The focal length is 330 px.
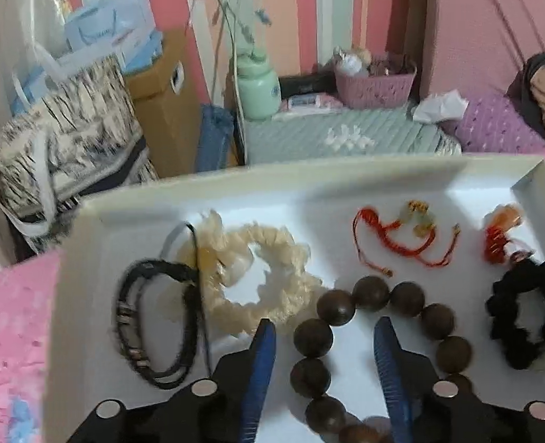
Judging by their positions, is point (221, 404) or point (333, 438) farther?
point (333, 438)

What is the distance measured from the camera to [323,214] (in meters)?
0.201

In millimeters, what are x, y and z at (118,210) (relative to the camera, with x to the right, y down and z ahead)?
(-104, -9, 203)

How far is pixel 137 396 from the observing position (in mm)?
151

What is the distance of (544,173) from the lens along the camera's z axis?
0.171 meters

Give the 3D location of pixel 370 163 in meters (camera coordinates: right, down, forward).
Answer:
(0.057, -0.035, 0.184)

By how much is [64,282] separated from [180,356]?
90 mm

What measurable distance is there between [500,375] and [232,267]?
0.156 metres

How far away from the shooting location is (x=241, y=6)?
24.53 inches

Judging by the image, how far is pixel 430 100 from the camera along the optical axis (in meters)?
0.667

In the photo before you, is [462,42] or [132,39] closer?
[132,39]

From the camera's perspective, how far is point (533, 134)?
0.568 meters

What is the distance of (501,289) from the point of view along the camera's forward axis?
0.141 m

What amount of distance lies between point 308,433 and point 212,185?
14.6cm

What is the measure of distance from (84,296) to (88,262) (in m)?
0.022

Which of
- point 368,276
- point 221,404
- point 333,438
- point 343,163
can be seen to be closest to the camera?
point 221,404

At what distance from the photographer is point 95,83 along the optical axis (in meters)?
0.357
